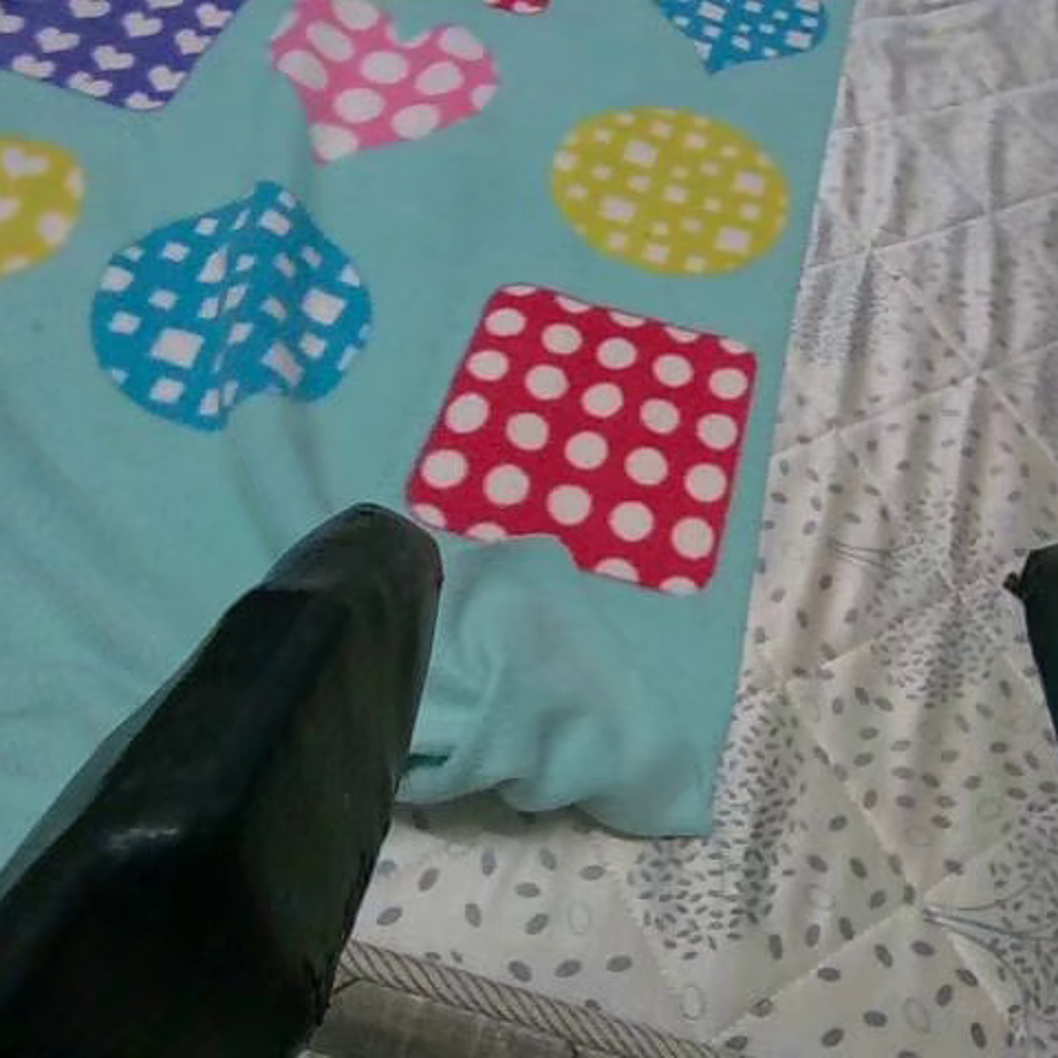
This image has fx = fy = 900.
Which horizontal direction does the yellow heart take toward the red dotted square in this image, right or left?
(A) left
(B) right
Answer: B
Is the red dotted square too wide to fit in a gripper that opens to 0.08 metres?
(A) Yes
(B) No
Answer: A
To drag the red dotted square across to the yellow heart, does it go up or down in the image?
(A) down
(B) up
Answer: B
